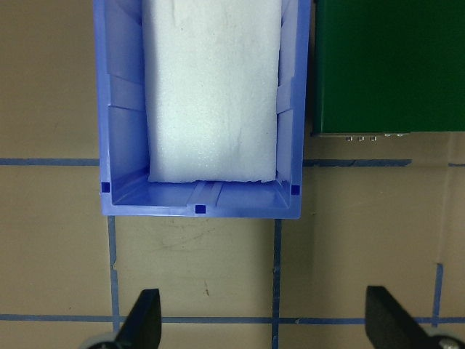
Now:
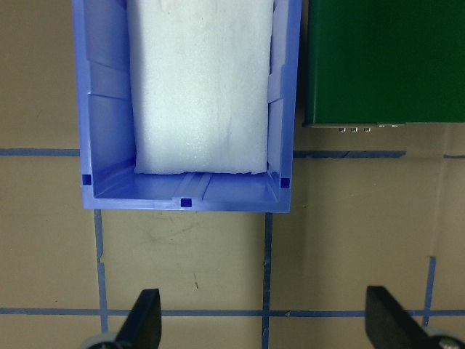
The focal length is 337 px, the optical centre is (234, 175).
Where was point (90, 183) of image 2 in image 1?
[109, 190]
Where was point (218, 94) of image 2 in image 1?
[229, 106]
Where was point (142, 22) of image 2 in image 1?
[157, 37]
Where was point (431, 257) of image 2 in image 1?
[438, 264]
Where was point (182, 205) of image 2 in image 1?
[196, 211]
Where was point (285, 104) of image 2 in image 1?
[294, 114]
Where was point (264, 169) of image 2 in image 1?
[274, 178]
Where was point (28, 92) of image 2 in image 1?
[47, 105]
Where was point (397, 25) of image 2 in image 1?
[400, 38]
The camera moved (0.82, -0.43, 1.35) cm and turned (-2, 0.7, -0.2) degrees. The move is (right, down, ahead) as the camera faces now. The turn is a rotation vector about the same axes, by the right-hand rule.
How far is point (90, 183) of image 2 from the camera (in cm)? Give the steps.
Match in image 1: (109, 190)
Lens distortion: small
Without the rotation = (109, 190) rotated by (2, -0.7, 0.2) degrees = (104, 178)
Disparity in x = 104 - 90 = 14 px
Pixels from centre = 104 - 234 = -130 px
Depth = (focal length · move right - pixels from centre · move ahead) / disparity = (337 · 0.82 - (-130) · 1.35) / 14 = (276.34 - (-175.5)) / 14 = 451.84 / 14 = 32.3 cm
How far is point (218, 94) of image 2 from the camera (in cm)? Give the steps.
Match in image 1: (229, 106)
Lens distortion: small
Without the rotation = (229, 106) rotated by (2, -0.7, 0.2) degrees = (225, 94)
Disparity in x = 225 - 218 = 7 px, too small to triangulate
Depth ≈ 41.0 cm
